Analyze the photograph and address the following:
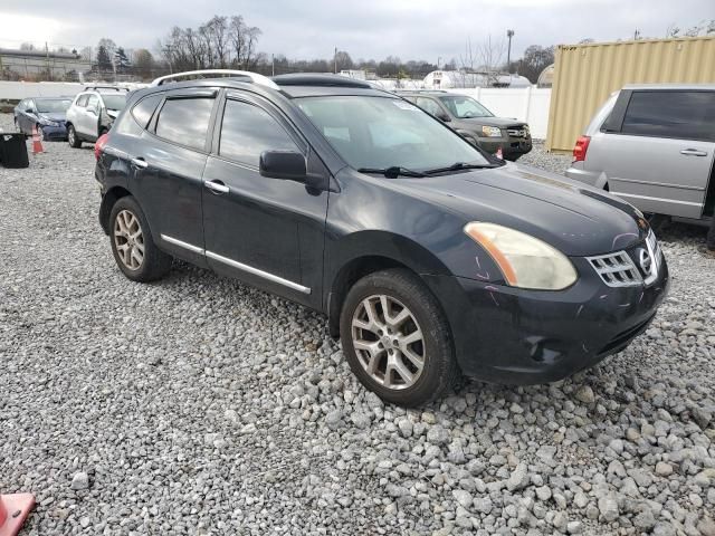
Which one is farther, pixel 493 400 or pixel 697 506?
pixel 493 400

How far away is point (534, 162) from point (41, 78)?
49.8 meters

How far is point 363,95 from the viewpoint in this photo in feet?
14.0

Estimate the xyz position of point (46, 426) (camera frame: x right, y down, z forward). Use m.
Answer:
(-1.62, 0.83, 3.06)

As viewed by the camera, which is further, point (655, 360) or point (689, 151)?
point (689, 151)

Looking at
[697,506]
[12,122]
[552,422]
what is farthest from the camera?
[12,122]

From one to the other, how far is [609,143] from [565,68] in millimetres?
8725

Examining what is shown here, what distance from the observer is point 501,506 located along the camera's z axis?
256 centimetres

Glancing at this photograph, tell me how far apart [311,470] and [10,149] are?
1233 centimetres

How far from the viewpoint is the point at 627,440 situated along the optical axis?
2.98m

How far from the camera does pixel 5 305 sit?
4617 millimetres

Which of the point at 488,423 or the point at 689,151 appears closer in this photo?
the point at 488,423

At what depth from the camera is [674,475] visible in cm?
273

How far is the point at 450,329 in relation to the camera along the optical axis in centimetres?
287

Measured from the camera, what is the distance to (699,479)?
2.66 metres

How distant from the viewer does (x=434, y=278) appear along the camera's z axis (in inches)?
112

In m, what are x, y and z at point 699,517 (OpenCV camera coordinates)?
(1.44, 1.05, 2.46)

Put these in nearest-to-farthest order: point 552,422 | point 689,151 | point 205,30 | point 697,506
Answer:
1. point 697,506
2. point 552,422
3. point 689,151
4. point 205,30

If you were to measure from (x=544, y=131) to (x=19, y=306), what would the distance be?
18.5 meters

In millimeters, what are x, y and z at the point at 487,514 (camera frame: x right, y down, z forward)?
(560, 1061, 2521)

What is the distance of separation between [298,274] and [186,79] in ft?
7.83

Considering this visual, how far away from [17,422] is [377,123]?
278 cm

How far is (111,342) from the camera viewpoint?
13.2ft
